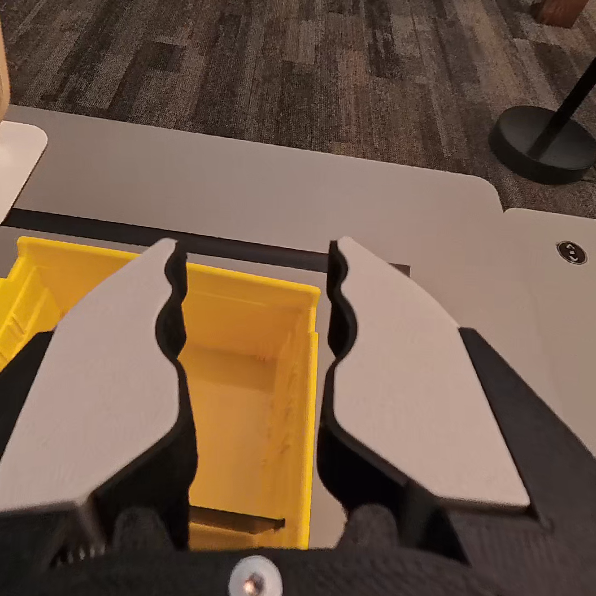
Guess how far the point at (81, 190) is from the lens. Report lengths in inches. It's roughly 17.8 inches from the lens.
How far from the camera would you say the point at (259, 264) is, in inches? I'd say 17.6 inches.
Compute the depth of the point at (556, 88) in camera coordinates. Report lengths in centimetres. Looks like 210.5 centimetres.
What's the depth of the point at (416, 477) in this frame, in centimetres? It's about 6.9 centimetres away.
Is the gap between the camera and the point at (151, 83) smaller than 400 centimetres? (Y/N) Y
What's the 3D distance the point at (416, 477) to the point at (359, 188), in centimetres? Straight line: 48.6 centimetres.
